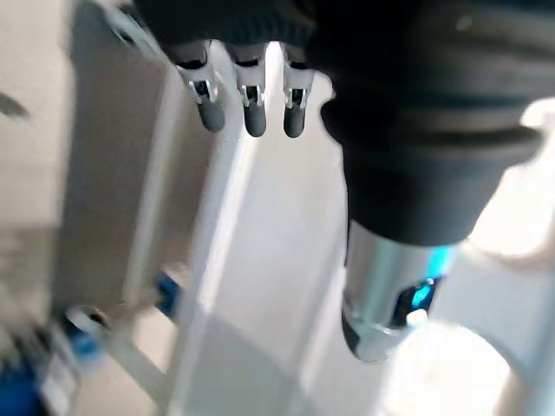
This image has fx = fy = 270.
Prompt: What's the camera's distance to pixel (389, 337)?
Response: 85 mm.

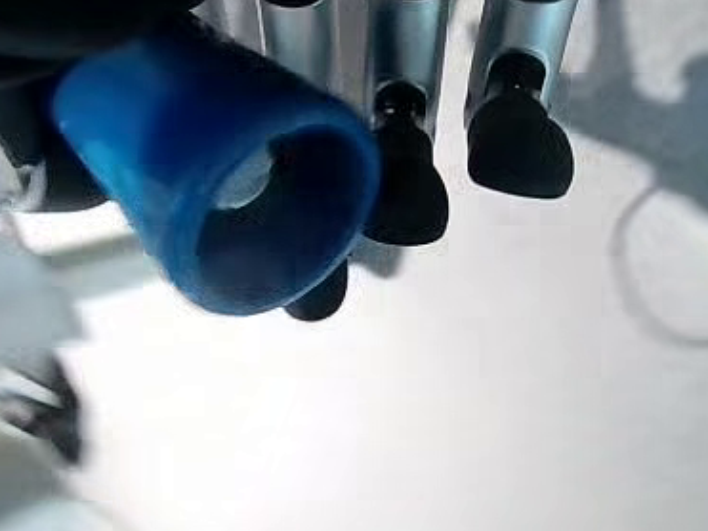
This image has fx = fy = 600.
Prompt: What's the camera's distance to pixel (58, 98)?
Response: 68 mm.

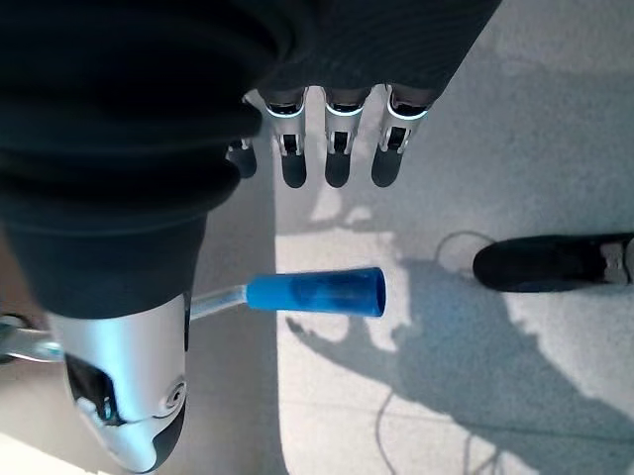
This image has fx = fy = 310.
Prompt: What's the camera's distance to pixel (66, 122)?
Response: 47 mm.

